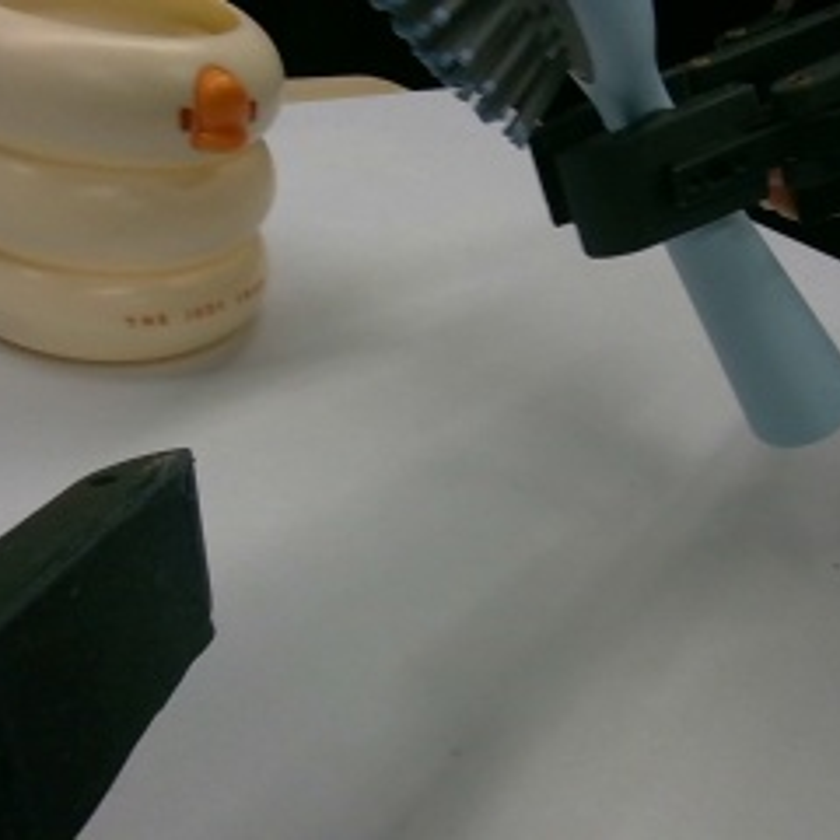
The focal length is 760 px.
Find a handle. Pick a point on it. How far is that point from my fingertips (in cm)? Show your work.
Where the fingertips would meet: at (568, 470), depth: about 11.4 cm
Handle: at (796, 383), depth: about 19.0 cm
Ahead = object depth - fingertip depth = 19.0 - 11.4 = 7.6 cm
Right of the fingertips: about 6.4 cm
Down from the fingertips: about -1.7 cm
Distance = sqrt(ahead^2 + right^2 + down^2) = sqrt(7.6^2 + 6.4^2 + (-1.7)^2) = 10.1 cm
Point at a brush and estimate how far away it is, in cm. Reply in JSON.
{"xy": [502, 47], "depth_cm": 13.3}
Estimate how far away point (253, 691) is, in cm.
17.2
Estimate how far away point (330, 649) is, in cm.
18.5
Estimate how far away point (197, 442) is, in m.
0.230
